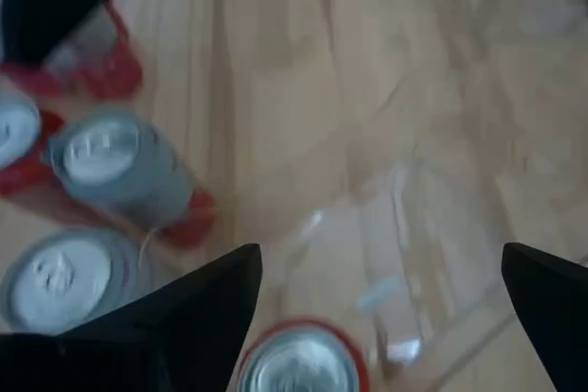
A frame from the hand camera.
The axial distance from the jaws to the silver-grey can at (78, 276) is 59 mm.
The distance separating the red can at (28, 184) from the fingertips is 238 mm.
The lateral offset of the silver-grey can at (78, 276) from the gripper fingertips is 149 mm to the left.
